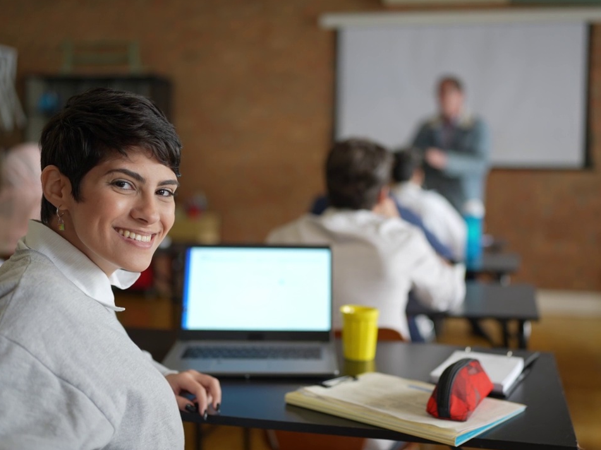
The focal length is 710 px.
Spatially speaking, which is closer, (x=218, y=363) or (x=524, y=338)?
(x=218, y=363)

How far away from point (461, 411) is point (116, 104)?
748 mm

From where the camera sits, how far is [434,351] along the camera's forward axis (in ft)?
5.65

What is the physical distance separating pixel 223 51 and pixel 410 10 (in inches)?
70.2

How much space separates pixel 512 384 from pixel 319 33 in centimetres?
541

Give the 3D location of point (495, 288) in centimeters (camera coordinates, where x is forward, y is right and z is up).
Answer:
(271, 75, -24)

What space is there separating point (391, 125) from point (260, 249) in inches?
187

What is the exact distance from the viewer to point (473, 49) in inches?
239

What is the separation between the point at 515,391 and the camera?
1.41m

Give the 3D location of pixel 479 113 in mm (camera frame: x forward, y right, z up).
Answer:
(6081, 1553, 968)

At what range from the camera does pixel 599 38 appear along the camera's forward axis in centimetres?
583

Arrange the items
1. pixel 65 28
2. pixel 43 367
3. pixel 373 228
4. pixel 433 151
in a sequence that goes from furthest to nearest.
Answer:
pixel 65 28 → pixel 433 151 → pixel 373 228 → pixel 43 367

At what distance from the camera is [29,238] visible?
0.99 metres

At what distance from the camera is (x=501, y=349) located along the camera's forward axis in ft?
5.47

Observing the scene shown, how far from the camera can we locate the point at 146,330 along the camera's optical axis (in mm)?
1931

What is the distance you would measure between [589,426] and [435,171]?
10.4 feet

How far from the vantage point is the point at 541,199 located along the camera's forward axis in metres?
6.03

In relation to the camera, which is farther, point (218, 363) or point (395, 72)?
point (395, 72)

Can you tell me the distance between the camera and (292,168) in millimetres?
6616

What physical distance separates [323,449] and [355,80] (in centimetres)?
500

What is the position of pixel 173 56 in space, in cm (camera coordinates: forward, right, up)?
(681, -121, 161)

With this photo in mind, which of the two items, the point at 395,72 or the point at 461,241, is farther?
the point at 395,72

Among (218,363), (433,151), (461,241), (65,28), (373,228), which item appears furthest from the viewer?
(65,28)
